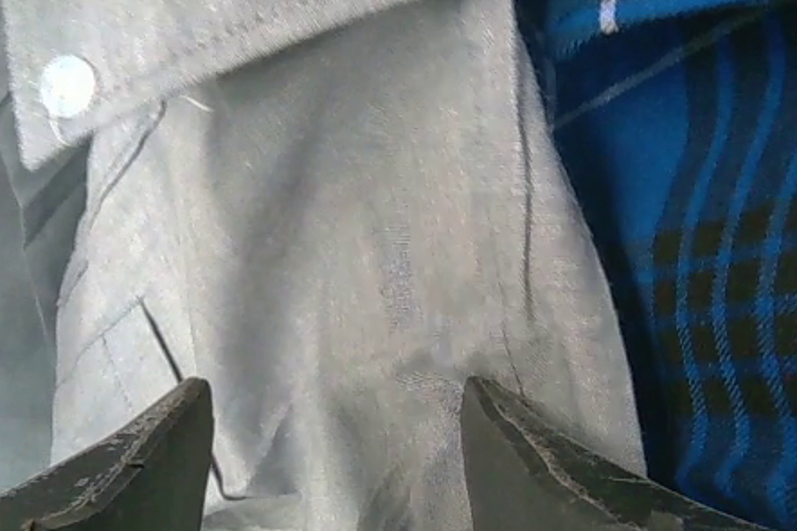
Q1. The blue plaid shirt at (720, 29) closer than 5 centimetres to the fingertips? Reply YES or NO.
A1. NO

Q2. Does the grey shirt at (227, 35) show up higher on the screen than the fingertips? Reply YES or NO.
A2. YES

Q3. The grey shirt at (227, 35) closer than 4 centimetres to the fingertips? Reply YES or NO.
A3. NO

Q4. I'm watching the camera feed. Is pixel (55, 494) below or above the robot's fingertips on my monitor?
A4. below

